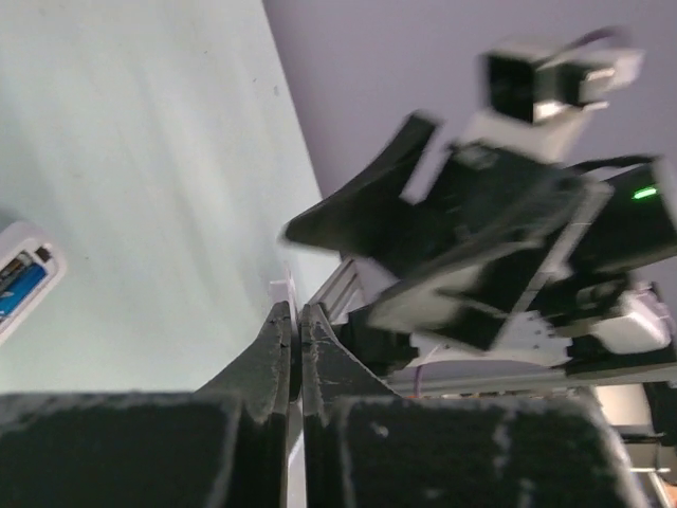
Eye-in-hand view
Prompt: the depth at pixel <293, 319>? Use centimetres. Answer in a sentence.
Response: Measured from the camera, pixel <293, 319> is 12.3 centimetres away.

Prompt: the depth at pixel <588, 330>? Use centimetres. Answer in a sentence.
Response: Measured from the camera, pixel <588, 330> is 36.5 centimetres away.

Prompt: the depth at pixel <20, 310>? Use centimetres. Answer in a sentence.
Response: Measured from the camera, pixel <20, 310> is 25.2 centimetres away.

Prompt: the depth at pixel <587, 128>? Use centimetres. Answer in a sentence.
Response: Measured from the camera, pixel <587, 128> is 72.3 centimetres away.

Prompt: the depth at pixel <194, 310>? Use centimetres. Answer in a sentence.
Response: Measured from the camera, pixel <194, 310> is 43.0 centimetres away.

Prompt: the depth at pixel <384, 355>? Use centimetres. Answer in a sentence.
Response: Measured from the camera, pixel <384, 355> is 53.7 centimetres away.

